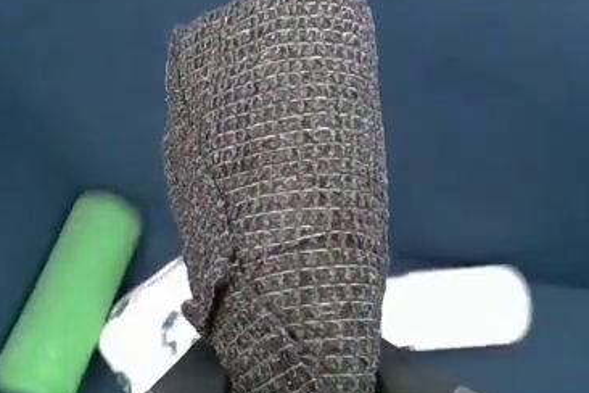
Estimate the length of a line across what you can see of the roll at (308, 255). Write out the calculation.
Physical span ≈ 3.3 cm
Endpoints: (184, 255), (387, 255)
Span in the image = 387 - 184 = 203 px
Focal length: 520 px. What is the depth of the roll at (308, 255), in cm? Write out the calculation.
Depth = focal length × physical span / span in the image = 520 × 3.3 / 203 = 8.5 cm
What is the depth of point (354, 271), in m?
0.08
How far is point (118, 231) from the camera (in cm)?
23.5
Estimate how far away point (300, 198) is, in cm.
7.8
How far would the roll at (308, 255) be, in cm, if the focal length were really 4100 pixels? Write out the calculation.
Depth = focal length × physical span / span in the image = 4100 × 3.3 / 203 = 66.7 cm
